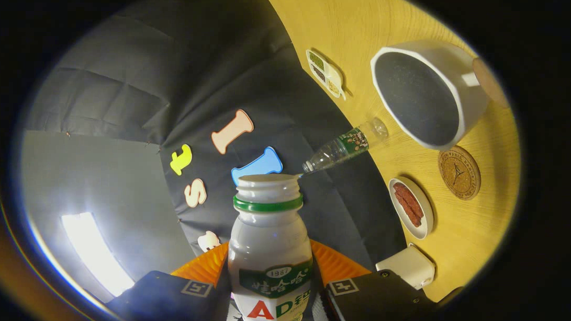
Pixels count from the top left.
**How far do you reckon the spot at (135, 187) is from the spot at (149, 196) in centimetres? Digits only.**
14.6

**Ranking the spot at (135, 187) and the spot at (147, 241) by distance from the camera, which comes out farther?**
spot at (135, 187)

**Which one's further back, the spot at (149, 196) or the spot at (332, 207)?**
spot at (149, 196)

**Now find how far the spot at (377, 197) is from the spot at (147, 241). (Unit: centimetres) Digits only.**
142.8

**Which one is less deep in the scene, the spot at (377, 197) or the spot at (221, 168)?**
spot at (377, 197)

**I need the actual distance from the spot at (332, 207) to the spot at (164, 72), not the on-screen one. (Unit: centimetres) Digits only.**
112.9

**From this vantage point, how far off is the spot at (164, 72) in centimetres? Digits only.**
61.8

